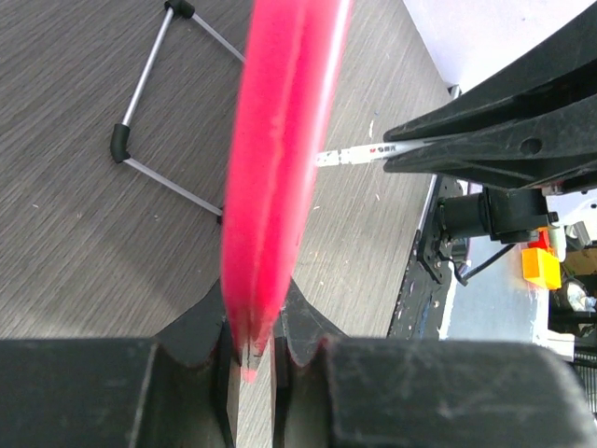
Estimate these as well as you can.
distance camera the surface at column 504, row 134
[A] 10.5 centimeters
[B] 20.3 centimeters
[B] 20.3 centimeters

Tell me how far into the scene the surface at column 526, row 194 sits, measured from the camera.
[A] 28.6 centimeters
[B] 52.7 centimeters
[B] 52.7 centimeters

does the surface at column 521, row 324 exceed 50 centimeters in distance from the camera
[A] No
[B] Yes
[B] Yes

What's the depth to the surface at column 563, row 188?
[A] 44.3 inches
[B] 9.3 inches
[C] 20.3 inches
[B] 9.3 inches

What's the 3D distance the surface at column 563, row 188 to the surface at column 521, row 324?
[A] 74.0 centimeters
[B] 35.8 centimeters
[A] 74.0 centimeters

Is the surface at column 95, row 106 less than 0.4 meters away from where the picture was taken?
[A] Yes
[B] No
[A] Yes

